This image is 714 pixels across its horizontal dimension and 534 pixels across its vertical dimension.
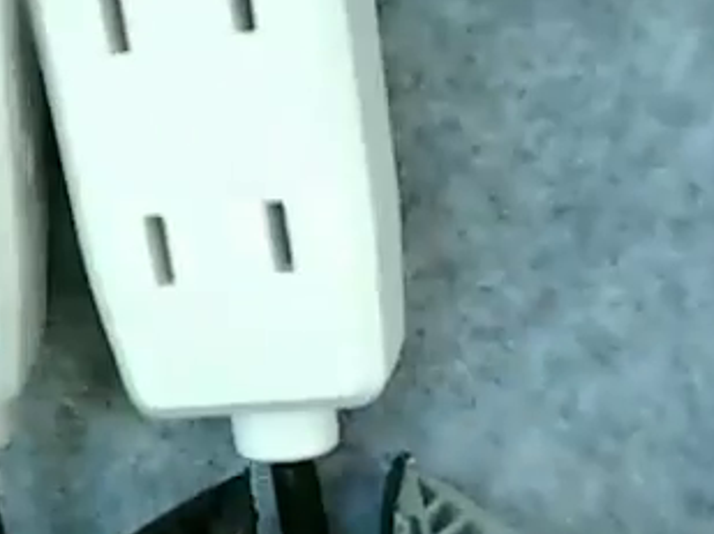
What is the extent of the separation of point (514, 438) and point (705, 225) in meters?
0.03

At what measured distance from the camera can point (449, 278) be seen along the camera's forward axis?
117mm

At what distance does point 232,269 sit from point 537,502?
4.7 cm

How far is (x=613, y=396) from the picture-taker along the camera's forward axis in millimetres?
117

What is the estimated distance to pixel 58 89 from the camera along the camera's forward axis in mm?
102

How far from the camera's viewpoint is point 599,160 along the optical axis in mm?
112

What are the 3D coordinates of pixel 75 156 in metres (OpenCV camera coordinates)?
(-0.028, -0.011, 0.103)

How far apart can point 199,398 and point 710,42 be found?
0.06 meters

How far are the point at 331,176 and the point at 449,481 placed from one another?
43 mm

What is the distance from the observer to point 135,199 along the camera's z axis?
102mm

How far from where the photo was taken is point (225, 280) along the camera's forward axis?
10.2cm

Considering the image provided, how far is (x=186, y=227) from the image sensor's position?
10.2 centimetres

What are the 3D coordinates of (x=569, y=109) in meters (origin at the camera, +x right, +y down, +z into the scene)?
(0.022, -0.016, 0.112)

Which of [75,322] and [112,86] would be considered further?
[75,322]

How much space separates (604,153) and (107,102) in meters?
0.05

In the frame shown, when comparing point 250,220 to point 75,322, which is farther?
point 75,322

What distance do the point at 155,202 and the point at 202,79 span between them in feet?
0.04

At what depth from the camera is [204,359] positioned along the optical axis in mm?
105

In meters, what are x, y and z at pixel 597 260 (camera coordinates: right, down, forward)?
(0.026, -0.001, 0.114)

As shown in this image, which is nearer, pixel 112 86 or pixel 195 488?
pixel 112 86

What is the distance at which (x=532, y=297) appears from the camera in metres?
0.12
